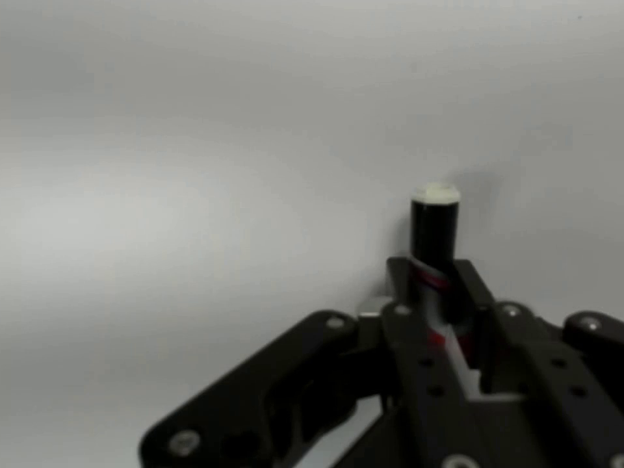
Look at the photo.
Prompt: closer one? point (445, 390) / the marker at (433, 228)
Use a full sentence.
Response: Comparing how far point (445, 390) and the marker at (433, 228) are from the camera, the nearer is point (445, 390).

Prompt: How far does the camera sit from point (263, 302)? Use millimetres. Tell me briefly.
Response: The z-distance from the camera to point (263, 302) is 196 millimetres.

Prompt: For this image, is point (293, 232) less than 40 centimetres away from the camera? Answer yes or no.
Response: Yes

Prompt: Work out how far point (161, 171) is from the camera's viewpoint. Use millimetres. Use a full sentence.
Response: From where the picture was taken, point (161, 171) is about 193 millimetres away.

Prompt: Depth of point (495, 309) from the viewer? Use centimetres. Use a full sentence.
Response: The estimated depth of point (495, 309) from the camera is 12.5 centimetres.

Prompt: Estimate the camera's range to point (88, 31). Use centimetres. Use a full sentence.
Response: Relative to the camera, point (88, 31) sits at a depth of 18.6 centimetres.

